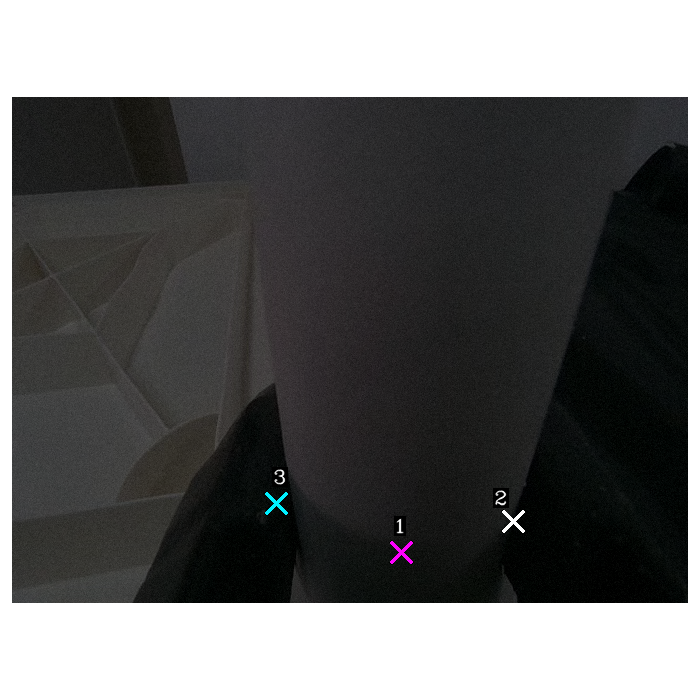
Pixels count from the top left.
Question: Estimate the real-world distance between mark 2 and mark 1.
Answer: Around 1.8cm

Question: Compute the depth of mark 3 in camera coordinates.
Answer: Around 5.8cm

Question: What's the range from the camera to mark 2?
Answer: Around 6.2cm

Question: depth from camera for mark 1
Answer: Around 5.8cm

